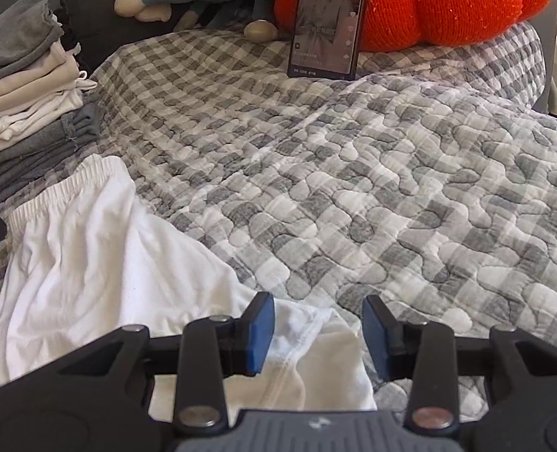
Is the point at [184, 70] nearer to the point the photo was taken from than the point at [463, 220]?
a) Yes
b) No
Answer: b
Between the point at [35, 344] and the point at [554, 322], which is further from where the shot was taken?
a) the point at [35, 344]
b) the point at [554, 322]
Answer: a
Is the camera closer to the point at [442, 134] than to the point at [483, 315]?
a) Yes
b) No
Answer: b
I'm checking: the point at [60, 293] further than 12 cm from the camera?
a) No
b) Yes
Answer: b
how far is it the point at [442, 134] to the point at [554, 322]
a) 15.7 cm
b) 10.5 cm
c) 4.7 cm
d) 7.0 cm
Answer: a
